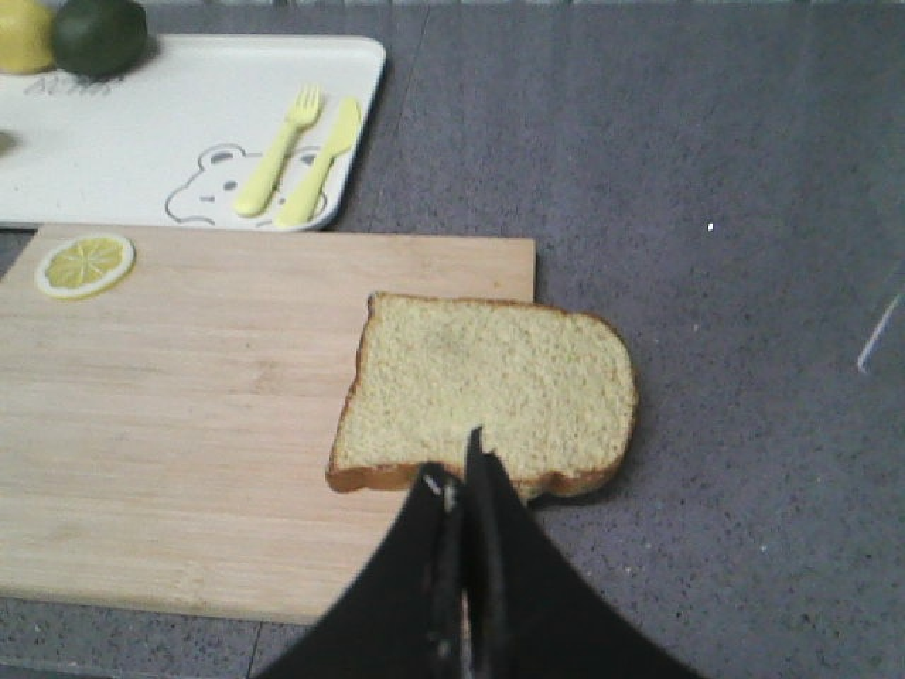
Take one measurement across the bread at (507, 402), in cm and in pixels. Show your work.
Actual span ≈ 13.8 cm
Edge pixels: (349, 391), (634, 411)
Span in pixels = √((634 − 349)² + (411 − 391)²) = 286 px
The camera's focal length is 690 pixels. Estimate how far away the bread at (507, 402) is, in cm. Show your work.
Distance from the camera = focal length × actual span ÷ span in pixels = 690 × 13.8 ÷ 286 = 33.3 cm
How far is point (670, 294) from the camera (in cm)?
42.0
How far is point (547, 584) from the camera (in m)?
0.08
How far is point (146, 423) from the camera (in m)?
0.36
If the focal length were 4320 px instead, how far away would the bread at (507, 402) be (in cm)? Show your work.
Distance from the camera = focal length × actual span ÷ span in pixels = 4320 × 13.8 ÷ 286 = 208.4 cm
